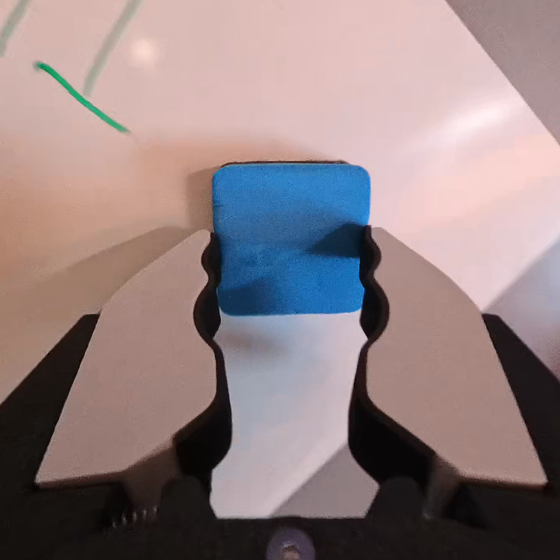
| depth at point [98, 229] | 15.2 centimeters |
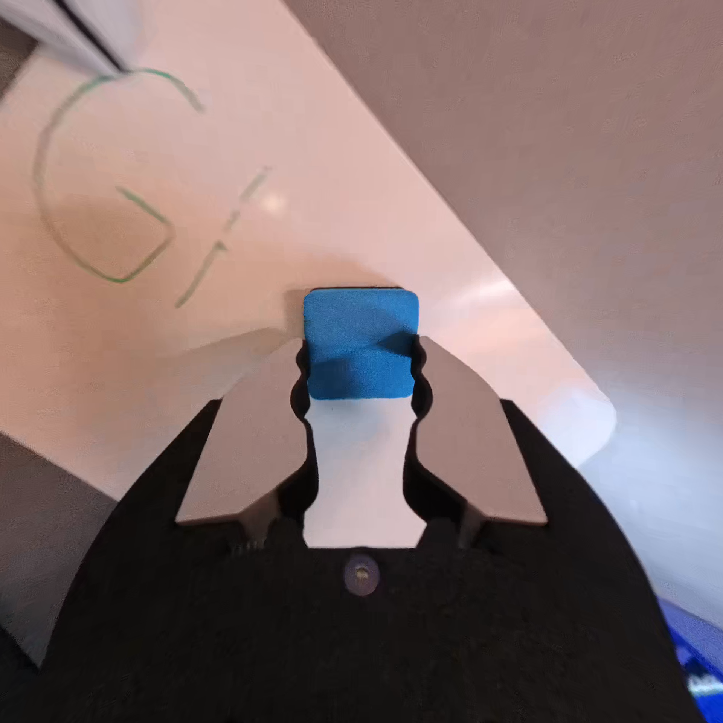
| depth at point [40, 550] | 17.6 centimeters |
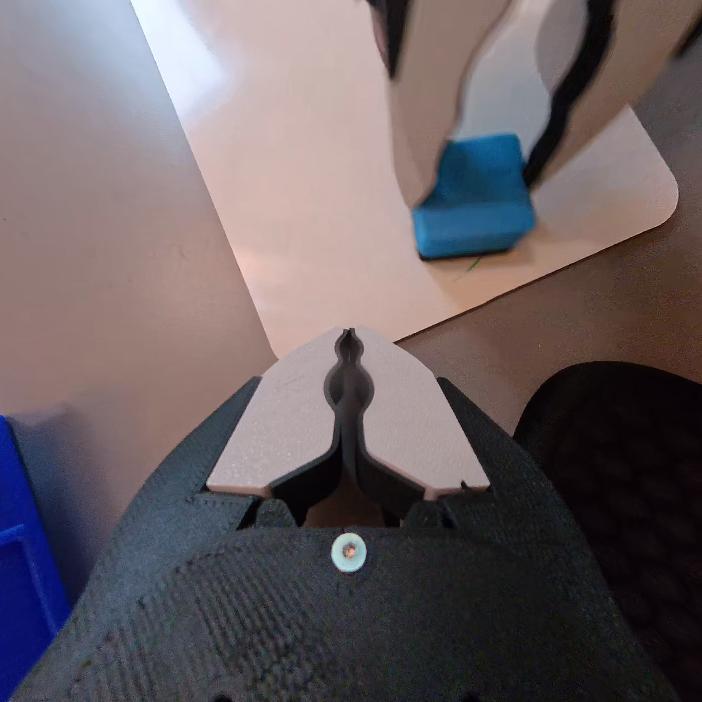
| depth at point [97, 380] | 14.6 centimeters |
